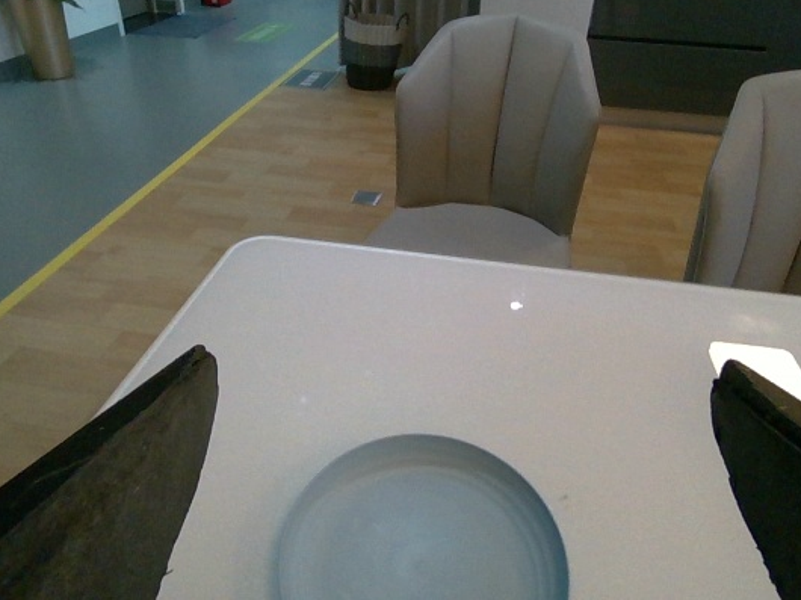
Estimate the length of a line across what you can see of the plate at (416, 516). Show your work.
Real size ≈ 19.4 cm
Edges: (289, 516), (550, 516)
Apparent size = 550 - 289 = 261 px
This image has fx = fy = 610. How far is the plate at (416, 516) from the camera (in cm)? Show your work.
Depth = focal length * real size / apparent size = 610 * 19.4 / 261 = 45.3 cm
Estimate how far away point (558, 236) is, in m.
1.27
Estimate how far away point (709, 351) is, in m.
0.66
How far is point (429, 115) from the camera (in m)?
1.19
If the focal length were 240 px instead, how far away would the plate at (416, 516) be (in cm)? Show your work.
Depth = focal length * real size / apparent size = 240 * 19.4 / 261 = 17.8 cm
